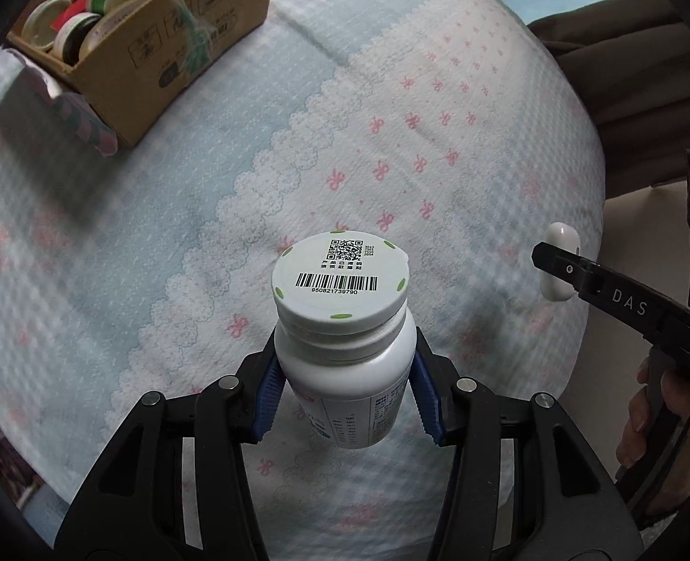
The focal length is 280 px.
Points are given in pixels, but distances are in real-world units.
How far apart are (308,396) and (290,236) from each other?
0.112 metres

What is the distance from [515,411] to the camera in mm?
67

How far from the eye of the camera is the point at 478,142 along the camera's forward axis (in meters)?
0.219

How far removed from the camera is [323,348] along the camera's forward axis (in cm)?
7.4

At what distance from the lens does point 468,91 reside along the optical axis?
0.214m

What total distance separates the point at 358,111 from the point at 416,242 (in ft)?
0.370

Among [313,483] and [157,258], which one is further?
[313,483]

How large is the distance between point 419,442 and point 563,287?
17.9 centimetres

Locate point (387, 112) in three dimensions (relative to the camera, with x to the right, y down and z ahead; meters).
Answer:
(0.034, -0.135, 0.190)

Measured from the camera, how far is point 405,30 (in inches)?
7.42

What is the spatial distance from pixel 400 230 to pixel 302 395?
14.4 centimetres

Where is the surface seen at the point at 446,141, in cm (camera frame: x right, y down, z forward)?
(9.0, -12.2, 20.8)

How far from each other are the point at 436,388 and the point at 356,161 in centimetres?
16.3

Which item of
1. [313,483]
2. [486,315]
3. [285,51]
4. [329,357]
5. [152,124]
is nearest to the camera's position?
[329,357]

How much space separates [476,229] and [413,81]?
0.484 ft

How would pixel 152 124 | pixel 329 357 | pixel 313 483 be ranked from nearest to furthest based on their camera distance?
pixel 329 357, pixel 152 124, pixel 313 483

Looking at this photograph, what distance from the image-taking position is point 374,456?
7.87 inches

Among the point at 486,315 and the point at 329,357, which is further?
the point at 486,315

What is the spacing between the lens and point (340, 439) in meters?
0.120

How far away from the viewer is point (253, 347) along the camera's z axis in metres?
0.171

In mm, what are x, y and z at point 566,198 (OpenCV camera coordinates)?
(301, -106, 271)

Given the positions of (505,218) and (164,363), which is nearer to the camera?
(164,363)

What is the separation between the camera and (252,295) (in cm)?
17.0
